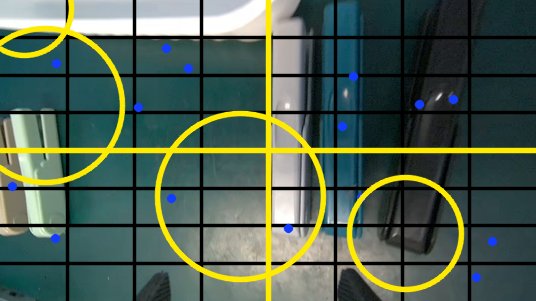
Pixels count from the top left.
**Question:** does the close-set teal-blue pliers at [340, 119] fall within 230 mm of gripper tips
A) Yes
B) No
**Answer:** A

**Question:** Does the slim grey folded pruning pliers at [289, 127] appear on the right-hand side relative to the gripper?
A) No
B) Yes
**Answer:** B

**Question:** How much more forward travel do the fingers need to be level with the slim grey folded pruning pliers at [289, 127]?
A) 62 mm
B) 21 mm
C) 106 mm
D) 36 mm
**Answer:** C

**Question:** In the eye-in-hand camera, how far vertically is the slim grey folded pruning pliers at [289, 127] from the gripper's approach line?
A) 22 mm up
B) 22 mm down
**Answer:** A

